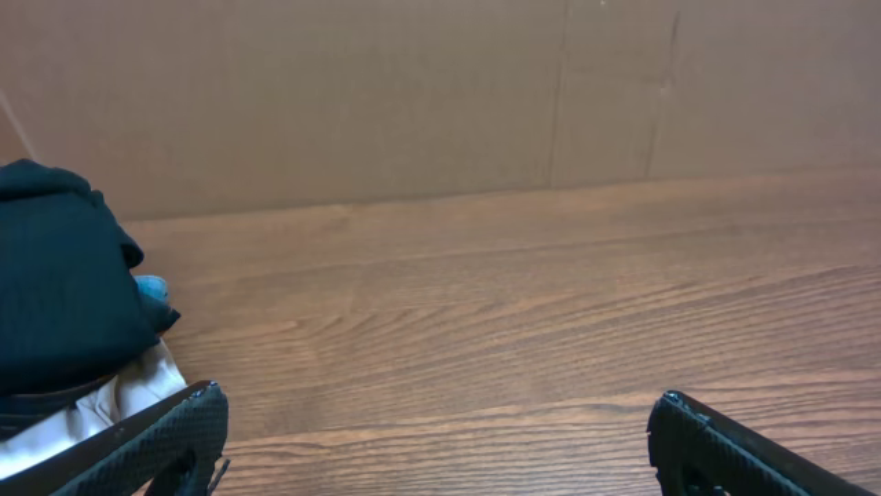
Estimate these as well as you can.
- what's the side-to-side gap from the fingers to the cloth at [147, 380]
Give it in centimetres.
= 19.2 left
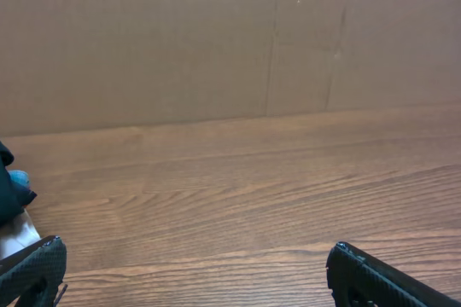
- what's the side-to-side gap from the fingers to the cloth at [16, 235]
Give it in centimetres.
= 19.2 left
